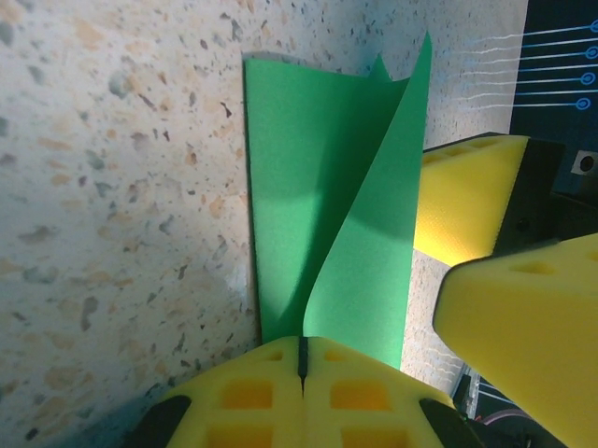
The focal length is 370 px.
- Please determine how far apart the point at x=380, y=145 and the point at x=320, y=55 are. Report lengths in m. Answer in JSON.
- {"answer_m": 0.029}
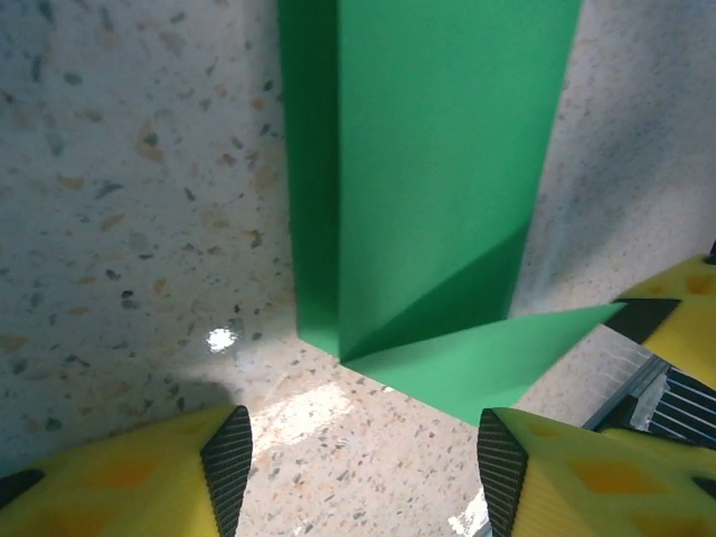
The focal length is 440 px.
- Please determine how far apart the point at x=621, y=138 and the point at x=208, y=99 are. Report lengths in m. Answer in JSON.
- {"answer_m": 0.191}
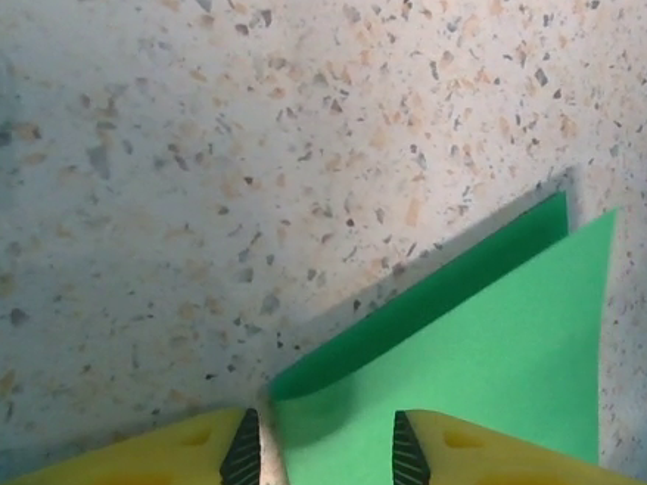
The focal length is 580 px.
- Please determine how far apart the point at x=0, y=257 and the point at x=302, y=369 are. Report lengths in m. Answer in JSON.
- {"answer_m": 0.052}
